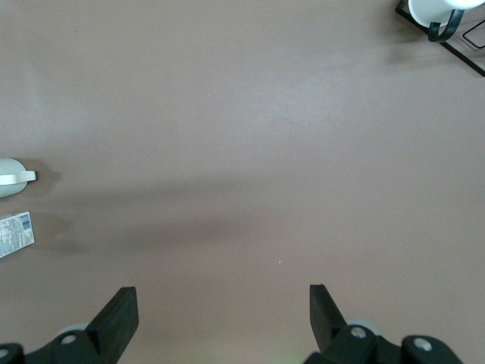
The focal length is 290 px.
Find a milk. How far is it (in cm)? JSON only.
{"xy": [15, 234], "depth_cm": 58.8}
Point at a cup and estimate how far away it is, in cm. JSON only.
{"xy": [11, 177], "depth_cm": 54.2}
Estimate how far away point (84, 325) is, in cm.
66.9
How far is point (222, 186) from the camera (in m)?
0.612
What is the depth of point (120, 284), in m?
0.652
